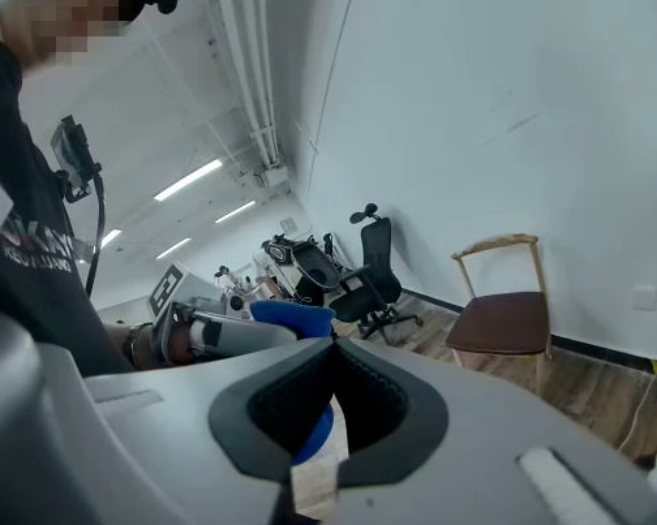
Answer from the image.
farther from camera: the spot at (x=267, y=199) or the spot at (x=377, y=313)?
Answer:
spot at (x=267, y=199)
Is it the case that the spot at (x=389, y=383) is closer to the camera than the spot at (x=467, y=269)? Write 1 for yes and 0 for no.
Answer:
1
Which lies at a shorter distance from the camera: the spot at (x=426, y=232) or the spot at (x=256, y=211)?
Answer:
spot at (x=426, y=232)
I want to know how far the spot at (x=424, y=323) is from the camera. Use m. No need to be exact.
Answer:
1.5
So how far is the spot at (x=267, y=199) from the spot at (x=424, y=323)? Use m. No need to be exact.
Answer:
5.1
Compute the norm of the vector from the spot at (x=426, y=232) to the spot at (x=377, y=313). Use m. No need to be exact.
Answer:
0.9
